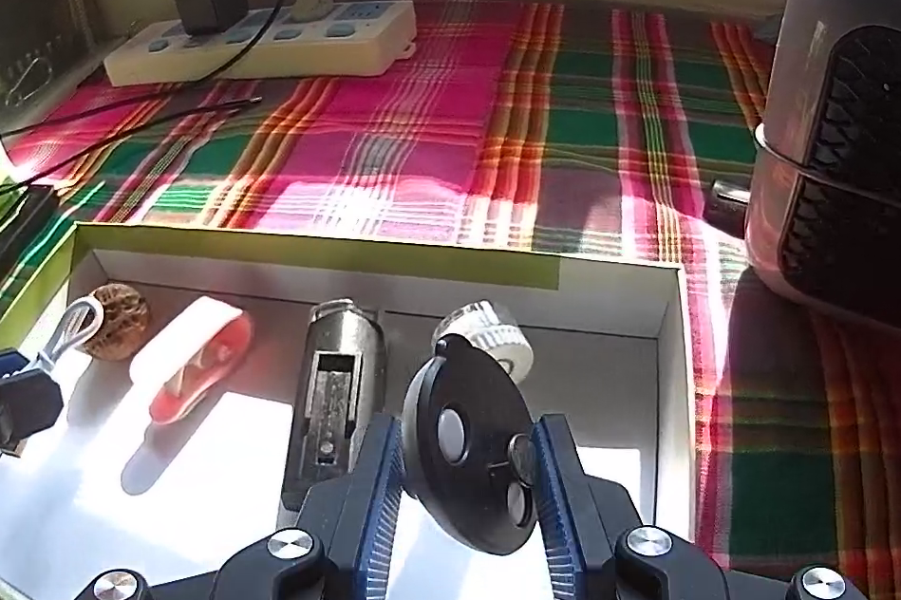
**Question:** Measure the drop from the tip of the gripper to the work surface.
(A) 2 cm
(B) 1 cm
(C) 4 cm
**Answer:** C

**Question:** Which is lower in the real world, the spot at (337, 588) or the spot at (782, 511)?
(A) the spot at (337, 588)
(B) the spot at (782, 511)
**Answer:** B

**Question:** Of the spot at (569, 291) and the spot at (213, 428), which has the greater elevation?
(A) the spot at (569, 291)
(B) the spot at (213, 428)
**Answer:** A

